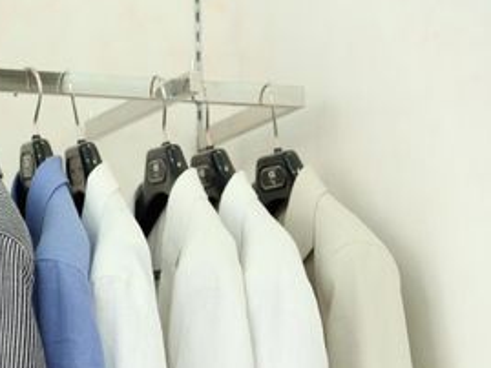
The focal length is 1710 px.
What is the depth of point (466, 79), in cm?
219.0
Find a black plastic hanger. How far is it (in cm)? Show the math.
Location: (157, 173)
Endpoints: (148, 234), (163, 81)
Size in the image = √((163 − 148)² + (234 − 81)²) = 154 px
Actual size ≈ 21.0 cm
Distance = focal length × actual size ÷ size in the image = 1710 × 21.0 ÷ 154 = 233.2 cm
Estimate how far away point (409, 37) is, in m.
2.285
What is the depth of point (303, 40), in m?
2.537
